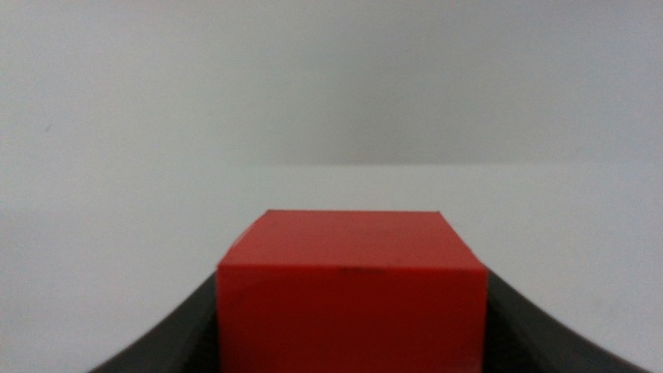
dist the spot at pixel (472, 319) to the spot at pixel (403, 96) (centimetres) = 11.8
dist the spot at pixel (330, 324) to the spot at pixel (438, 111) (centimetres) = 12.7
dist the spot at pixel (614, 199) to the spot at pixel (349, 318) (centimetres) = 15.8
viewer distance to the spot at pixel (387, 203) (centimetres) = 20.0
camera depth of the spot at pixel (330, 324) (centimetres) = 9.5
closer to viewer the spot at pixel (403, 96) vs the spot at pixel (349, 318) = spot at pixel (349, 318)
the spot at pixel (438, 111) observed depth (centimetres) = 19.7
